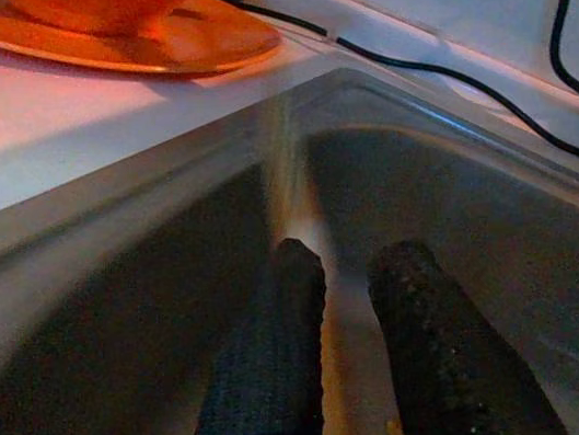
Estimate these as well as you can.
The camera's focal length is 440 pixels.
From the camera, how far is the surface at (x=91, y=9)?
25.1 cm
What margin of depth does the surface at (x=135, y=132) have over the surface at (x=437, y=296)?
13.7 cm
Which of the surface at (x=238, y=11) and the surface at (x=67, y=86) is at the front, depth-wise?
the surface at (x=67, y=86)
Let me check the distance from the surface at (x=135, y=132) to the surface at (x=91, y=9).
9.2 cm
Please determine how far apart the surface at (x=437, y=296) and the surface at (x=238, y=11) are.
33.4 cm
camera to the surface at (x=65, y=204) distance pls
15.8 cm
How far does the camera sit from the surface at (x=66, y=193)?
16.3 cm
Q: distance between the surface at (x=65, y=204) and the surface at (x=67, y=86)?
9.8 cm
